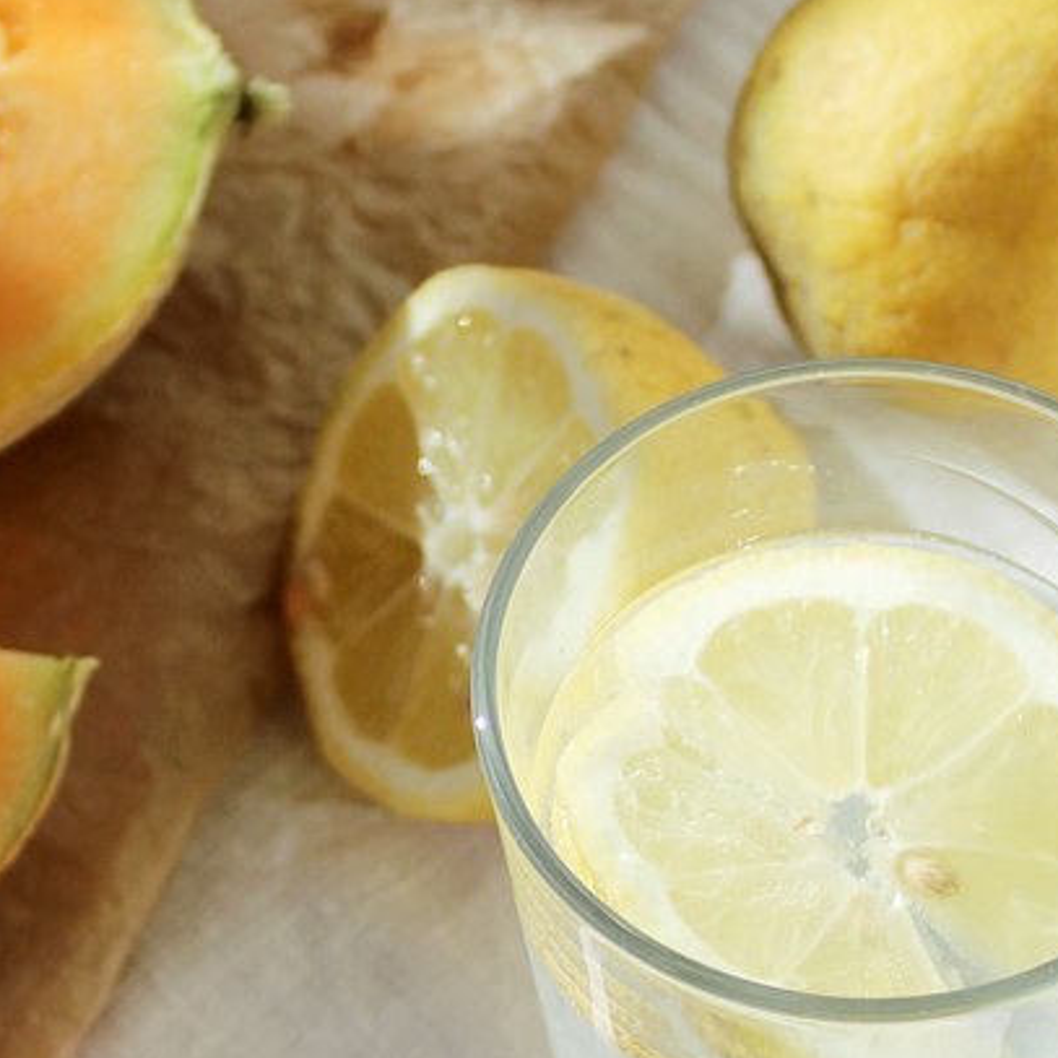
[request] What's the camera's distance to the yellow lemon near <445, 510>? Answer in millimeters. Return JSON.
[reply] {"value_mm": 629}
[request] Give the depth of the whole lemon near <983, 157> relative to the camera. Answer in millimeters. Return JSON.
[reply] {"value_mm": 624}
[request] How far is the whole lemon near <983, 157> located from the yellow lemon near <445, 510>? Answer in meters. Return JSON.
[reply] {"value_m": 0.083}
